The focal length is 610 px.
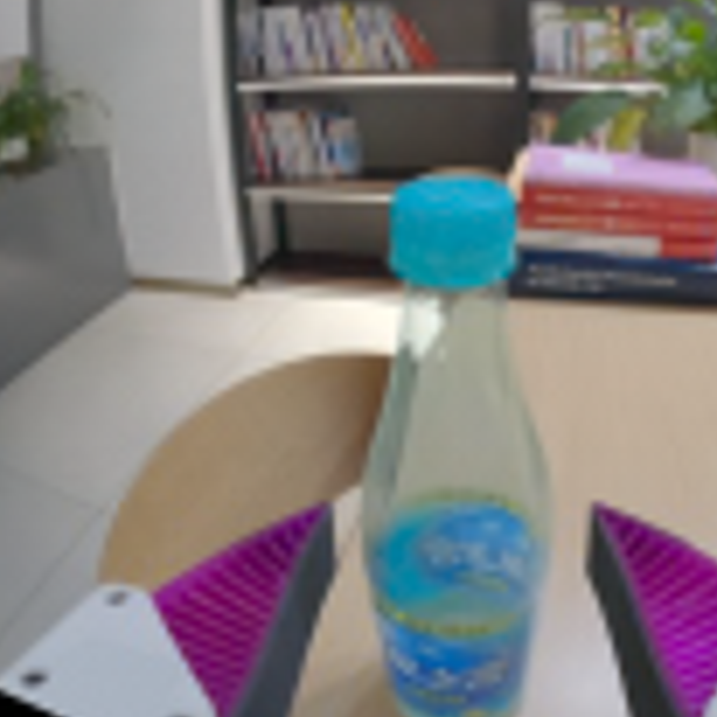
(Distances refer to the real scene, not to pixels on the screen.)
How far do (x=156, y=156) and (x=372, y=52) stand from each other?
94.4 centimetres

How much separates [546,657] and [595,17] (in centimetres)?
197.9

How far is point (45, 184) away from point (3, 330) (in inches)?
21.98

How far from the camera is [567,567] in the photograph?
30.6cm

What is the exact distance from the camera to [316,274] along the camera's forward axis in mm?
2455

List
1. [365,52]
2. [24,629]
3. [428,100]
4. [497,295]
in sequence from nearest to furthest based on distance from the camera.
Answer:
[497,295] < [24,629] < [365,52] < [428,100]

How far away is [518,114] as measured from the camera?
1.74 meters

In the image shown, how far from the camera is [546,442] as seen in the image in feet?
1.31

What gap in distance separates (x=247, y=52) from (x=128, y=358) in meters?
1.23

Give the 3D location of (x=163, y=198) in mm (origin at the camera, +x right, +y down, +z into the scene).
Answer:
(-809, -620, 2328)

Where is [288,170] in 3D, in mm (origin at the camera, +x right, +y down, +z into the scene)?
(-289, -726, 2307)

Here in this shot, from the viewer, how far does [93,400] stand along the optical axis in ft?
6.13

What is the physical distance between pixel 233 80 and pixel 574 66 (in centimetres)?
123.3

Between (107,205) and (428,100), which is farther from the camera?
(107,205)

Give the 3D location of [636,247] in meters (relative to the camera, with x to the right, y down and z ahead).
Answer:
(0.265, -0.103, 0.533)

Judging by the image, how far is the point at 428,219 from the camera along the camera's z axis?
0.437 feet

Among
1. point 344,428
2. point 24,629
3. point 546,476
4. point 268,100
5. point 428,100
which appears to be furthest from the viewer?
point 268,100

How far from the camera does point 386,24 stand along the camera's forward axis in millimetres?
1866

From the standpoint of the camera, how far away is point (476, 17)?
1905 millimetres

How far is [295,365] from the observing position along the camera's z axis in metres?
0.55

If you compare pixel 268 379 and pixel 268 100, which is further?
pixel 268 100

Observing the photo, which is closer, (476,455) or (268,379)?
(476,455)

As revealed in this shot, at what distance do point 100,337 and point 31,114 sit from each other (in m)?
0.91
